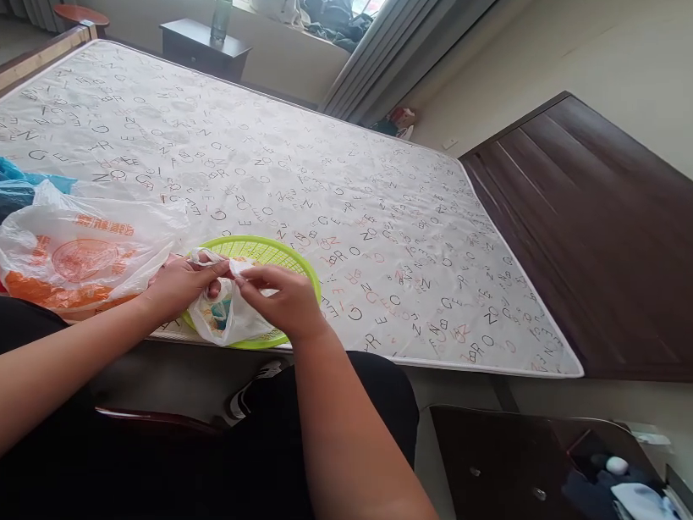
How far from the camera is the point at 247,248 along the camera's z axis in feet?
1.56

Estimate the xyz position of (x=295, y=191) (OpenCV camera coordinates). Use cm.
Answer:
(-18.3, -32.8, 93.8)

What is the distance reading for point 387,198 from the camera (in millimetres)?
1241

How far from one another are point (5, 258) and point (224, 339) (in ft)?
1.43

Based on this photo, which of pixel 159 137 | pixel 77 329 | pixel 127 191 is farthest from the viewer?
pixel 159 137

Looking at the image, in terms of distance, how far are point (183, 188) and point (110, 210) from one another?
0.27 metres

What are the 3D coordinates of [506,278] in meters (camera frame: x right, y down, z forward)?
(0.617, 0.096, 1.387)

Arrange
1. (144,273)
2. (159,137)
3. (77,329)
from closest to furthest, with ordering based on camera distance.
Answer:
(77,329)
(144,273)
(159,137)

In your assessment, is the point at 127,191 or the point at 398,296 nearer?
the point at 127,191

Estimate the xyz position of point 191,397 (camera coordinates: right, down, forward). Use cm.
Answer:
(-46.8, 57.1, 72.1)

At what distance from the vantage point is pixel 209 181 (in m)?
0.74

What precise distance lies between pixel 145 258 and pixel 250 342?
12.21 inches

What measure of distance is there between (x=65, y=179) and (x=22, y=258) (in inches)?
11.98

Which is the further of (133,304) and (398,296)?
(398,296)

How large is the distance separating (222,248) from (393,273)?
0.66m

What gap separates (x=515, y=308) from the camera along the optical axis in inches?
50.31

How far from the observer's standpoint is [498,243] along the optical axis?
60.31 inches

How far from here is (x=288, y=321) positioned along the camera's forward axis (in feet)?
0.99

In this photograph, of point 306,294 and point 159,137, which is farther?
point 159,137

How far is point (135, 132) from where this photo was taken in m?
0.67

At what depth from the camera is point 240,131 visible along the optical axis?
3.117ft

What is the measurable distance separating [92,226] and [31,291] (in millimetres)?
201

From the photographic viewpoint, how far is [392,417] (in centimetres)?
43.8
